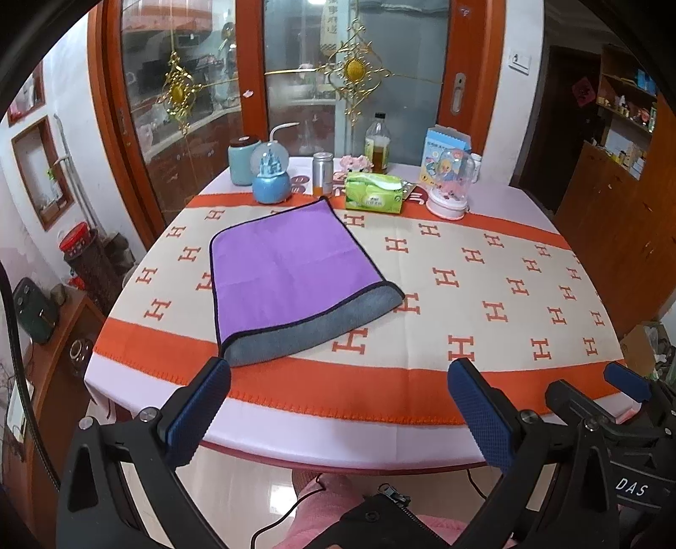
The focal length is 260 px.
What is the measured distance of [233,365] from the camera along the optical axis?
32.9 cm

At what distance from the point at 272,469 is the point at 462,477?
2.660 feet

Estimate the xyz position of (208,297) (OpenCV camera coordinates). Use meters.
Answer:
(-0.226, 0.021, 0.420)

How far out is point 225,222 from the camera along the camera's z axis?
0.575m

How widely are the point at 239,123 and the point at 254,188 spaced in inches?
19.73

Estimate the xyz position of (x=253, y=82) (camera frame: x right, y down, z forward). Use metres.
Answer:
(-0.286, -0.701, 0.654)

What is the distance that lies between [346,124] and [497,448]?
97.8 centimetres

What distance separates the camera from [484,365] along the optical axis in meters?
0.342

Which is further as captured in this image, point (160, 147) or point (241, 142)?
point (160, 147)

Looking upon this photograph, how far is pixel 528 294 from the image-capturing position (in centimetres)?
44.1

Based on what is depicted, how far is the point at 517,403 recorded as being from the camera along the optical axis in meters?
0.295

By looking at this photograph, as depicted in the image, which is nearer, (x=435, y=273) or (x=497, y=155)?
(x=435, y=273)

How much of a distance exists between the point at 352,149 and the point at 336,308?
2.405 feet

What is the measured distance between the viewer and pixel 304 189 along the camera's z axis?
68.0 centimetres

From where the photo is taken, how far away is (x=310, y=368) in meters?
0.345

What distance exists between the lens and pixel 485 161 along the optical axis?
78.5cm

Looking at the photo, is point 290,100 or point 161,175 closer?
point 290,100
